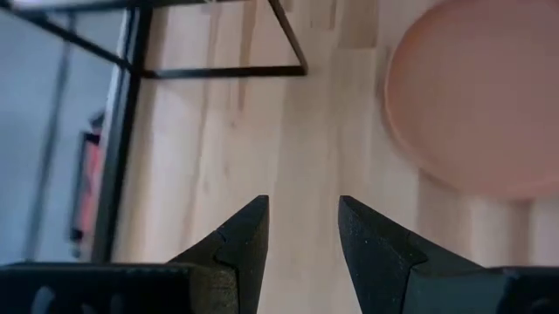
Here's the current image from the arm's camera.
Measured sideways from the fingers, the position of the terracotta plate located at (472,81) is sixteen centimetres right.
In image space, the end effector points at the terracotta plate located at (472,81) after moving up.
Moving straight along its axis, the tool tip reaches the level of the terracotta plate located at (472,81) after seventeen centimetres.
